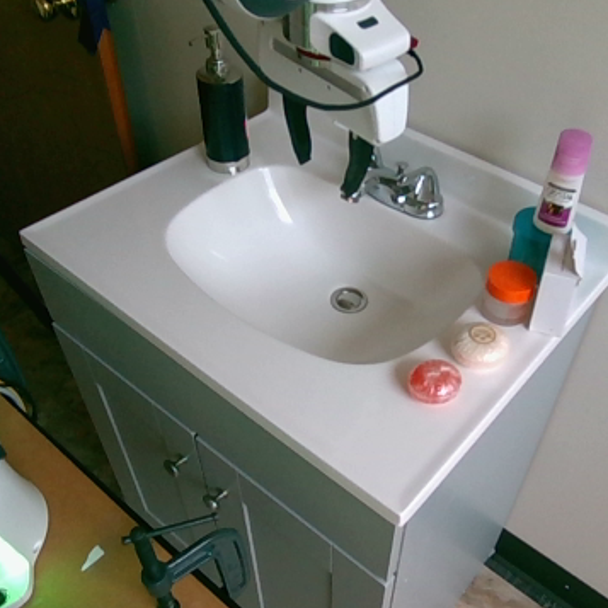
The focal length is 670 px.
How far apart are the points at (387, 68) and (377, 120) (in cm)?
4.6
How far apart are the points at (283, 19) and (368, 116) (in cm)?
11.7
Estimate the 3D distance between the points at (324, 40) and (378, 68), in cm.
5.5
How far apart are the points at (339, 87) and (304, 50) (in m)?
0.048
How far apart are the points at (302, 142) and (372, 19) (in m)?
0.197
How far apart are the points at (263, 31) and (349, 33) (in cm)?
14.8
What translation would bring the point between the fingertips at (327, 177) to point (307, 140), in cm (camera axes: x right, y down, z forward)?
-2.4, -4.3, 0.0
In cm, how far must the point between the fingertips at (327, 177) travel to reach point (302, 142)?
5.0
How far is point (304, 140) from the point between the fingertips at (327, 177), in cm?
5.0
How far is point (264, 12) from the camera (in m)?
0.529
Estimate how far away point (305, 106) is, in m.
0.743
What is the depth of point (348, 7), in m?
0.594
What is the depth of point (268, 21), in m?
0.679
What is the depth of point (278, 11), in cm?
53.2
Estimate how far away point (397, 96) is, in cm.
62.5
